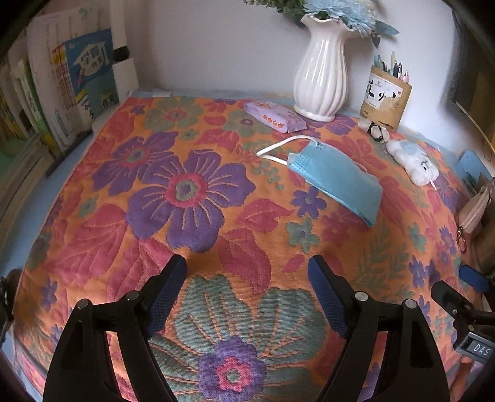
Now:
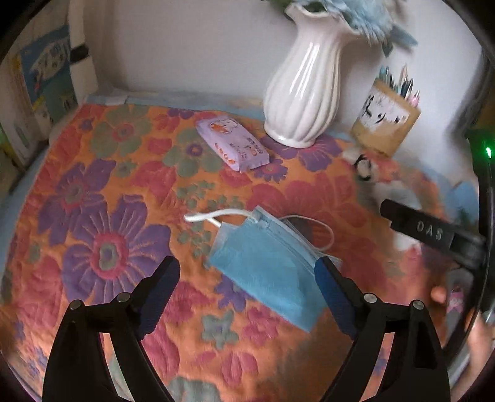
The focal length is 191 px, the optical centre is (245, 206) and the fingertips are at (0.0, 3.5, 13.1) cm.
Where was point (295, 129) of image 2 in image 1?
[319, 106]
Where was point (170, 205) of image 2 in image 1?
[239, 153]
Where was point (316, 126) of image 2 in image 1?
[335, 104]
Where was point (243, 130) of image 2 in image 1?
[283, 107]
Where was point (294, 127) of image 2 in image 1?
[319, 105]
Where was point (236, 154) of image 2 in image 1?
[284, 119]
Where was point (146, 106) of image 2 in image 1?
[192, 97]
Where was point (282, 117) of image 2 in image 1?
[309, 98]
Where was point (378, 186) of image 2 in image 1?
[391, 143]
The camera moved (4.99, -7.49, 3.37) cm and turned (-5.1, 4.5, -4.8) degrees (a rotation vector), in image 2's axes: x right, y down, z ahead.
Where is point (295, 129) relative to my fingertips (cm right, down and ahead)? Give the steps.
Same point in image 1: (319, 106)
Lens distortion: too large to triangulate
Estimated depth: about 20.0 cm
Right of the camera: about 5.7 cm
Down from the camera: about -8.9 cm
From the fingertips = (right, down, depth) - fingertips = (5.7, -8.9, 20.0) - (0.0, 3.5, 13.1) = (5.7, -12.4, 6.9) cm
Is that point where the fingertips would close? no
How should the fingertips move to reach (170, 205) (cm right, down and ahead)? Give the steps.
Same point in image 1: (239, 153)
Lens distortion: small
With the camera's turn undone = (239, 153) rotated by (5.1, -4.5, 4.8) degrees = (229, 133)
Parallax in y = 133 - 205 = -72 px
Pixels from centre = 133 - 206 = -73 px
Depth = (focal length * move down - pixels from centre * move ahead) / parallax = (191 * (-7.49) - (-73) * 3.37) / (-72) = (-1430.59 - (-246.01)) / (-72) = -1184.58 / (-72) = 16.5 cm
Right of the camera: about -6.8 cm
Down from the camera: about -0.1 cm
From the fingertips = (right, down, depth) - fingertips = (-6.8, -0.1, 16.5) - (0.0, 3.5, 13.1) = (-6.8, -3.6, 3.4) cm
Is that point where the fingertips would close? no
